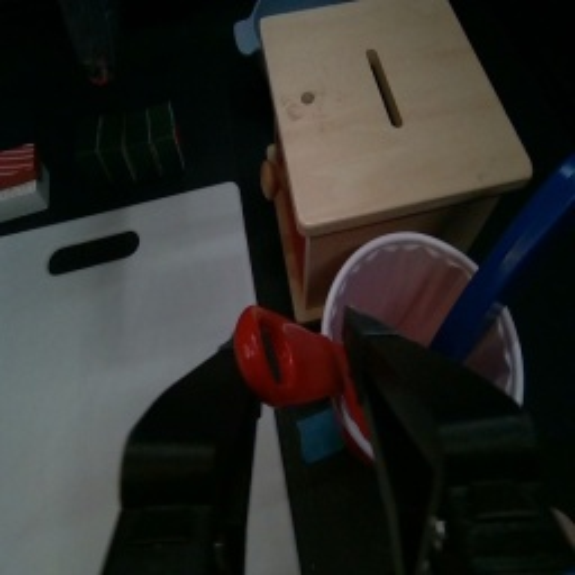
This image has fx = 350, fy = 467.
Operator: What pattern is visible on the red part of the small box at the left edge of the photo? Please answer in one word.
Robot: Stripes
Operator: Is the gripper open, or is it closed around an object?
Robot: Closed around a red object
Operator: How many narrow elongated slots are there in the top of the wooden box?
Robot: There is one narrow slot in the top of the wooden box.
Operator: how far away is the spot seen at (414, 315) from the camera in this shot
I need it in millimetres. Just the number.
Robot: 233
